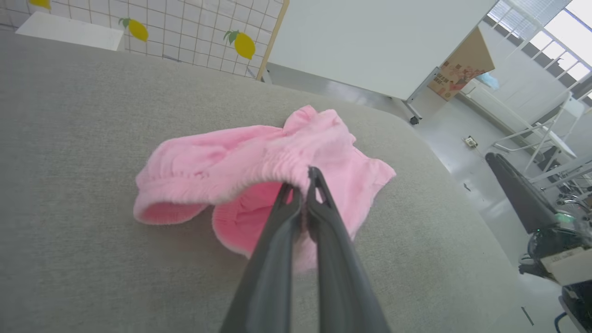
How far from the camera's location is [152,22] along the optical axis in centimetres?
69.0

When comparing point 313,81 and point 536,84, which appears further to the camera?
point 536,84

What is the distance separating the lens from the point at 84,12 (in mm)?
615

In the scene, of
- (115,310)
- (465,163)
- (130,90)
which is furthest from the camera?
(465,163)

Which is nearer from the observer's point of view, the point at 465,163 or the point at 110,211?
the point at 110,211

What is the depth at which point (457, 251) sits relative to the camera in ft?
1.201

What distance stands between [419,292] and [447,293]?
0.059 metres

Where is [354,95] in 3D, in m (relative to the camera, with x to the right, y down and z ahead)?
(0.367, -0.390, 1.422)

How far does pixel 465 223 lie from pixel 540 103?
3744mm

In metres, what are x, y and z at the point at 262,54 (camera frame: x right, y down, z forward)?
(-0.130, -0.398, 0.872)

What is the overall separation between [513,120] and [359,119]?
3.650 m

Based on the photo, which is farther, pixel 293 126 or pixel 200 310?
pixel 293 126

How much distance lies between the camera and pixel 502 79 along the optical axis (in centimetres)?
288.1

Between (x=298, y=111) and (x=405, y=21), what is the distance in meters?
1.085

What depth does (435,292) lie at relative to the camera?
29.3 cm

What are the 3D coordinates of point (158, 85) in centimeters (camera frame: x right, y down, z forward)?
(-18.5, -9.7, 29.9)

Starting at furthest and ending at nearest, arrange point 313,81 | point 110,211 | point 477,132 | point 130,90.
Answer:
point 477,132 > point 313,81 > point 130,90 > point 110,211

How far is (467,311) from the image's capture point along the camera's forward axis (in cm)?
30.1

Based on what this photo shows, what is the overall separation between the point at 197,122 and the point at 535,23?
157.24 inches

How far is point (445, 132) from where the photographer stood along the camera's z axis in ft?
5.944

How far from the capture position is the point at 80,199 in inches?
6.96

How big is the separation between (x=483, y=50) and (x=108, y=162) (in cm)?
287.8

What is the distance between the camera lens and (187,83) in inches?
12.95
